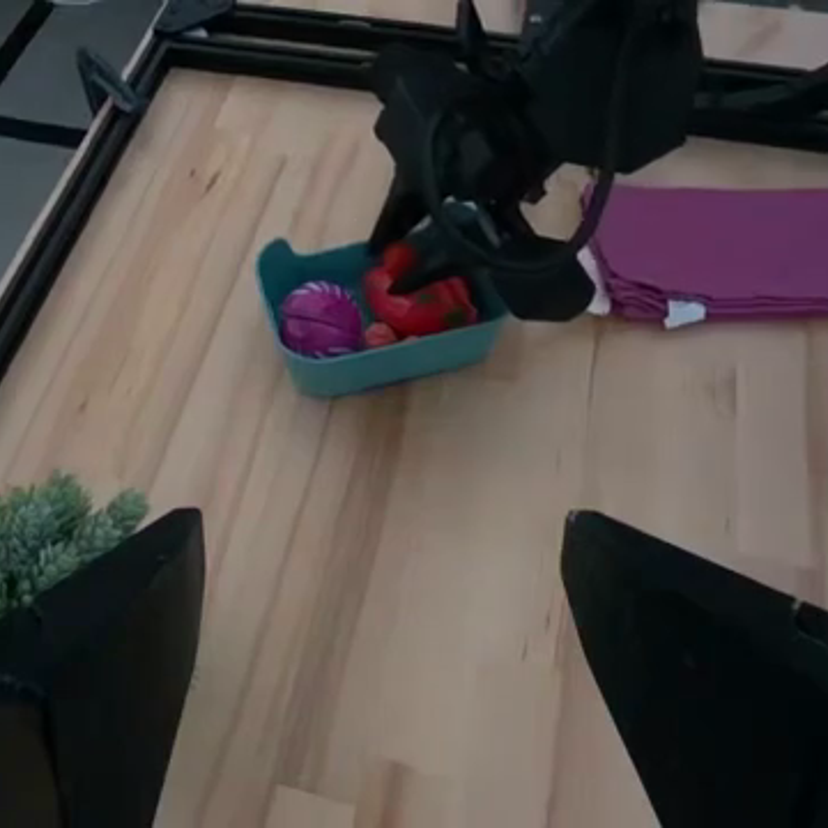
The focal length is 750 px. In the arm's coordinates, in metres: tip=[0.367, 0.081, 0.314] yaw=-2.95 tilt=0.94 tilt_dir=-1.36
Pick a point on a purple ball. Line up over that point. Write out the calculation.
Purple ball: pixel (320, 318)
Spot straight below the gripper: (361, 811)
Gap right in the image ≈ -0.016 m
Gap up in the image ≈ 0.267 m
Image right, in the arm's axes = (cos(yaw), sin(yaw)) = (cos(-2.95), sin(-2.95)) = (-0.982, -0.190)
Image up, in the arm's axes = (-sin(yaw), cos(yaw)) = (0.190, -0.982)
Move = gap right · image right + gap up · image up = -0.016 · (-0.982, -0.190) + 0.267 · (0.190, -0.982) = (0.066, -0.259) m
Target = tip + move = (0.367, 0.081) + (0.066, -0.259) = (0.433, -0.178) m
Distance to move = √(0.066² + (-0.259)²) = 0.267 m
Lined up before the move (within 0.02 m)? 0.267 ≥ 0.02, so no
